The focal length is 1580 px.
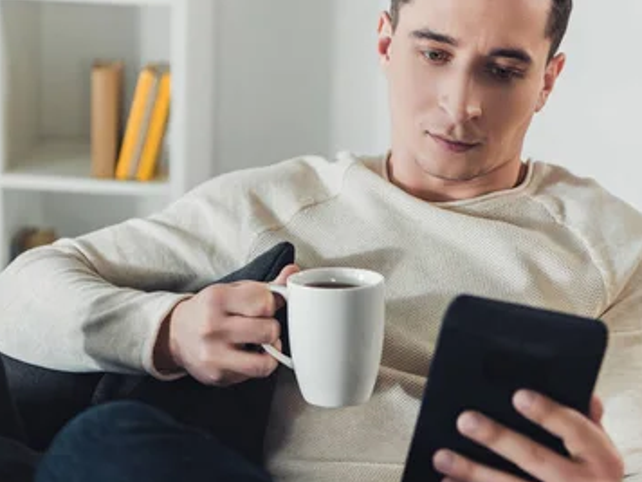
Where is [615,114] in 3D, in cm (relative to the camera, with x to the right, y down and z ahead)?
(57, -25, 309)

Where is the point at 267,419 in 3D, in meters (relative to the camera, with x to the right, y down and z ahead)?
(-0.06, 0.19, 1.69)

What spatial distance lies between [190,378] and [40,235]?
1.66 metres

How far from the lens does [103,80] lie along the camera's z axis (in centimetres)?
309

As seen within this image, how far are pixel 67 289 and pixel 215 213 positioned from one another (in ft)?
0.65

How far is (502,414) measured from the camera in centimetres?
129

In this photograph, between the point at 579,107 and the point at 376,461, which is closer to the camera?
the point at 376,461

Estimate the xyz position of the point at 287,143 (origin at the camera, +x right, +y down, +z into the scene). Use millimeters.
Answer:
(-71, -206, 3348)

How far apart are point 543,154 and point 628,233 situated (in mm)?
1377

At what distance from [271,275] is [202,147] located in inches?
61.5

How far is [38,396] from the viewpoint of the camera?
174 centimetres

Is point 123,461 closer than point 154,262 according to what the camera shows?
Yes

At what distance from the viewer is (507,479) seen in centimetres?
130

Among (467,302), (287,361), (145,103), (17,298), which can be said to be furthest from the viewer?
(145,103)

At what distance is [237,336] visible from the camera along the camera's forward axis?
1.56 m

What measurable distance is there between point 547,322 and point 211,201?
66 centimetres

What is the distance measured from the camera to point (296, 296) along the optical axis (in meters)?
1.40

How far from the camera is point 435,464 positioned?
1.31m

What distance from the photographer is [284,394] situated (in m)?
1.70

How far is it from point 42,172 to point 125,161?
6.7 inches

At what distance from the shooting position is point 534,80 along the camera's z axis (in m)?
1.76

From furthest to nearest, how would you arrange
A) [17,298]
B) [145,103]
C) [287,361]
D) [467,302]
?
[145,103], [17,298], [287,361], [467,302]

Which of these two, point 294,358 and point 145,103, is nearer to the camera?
point 294,358
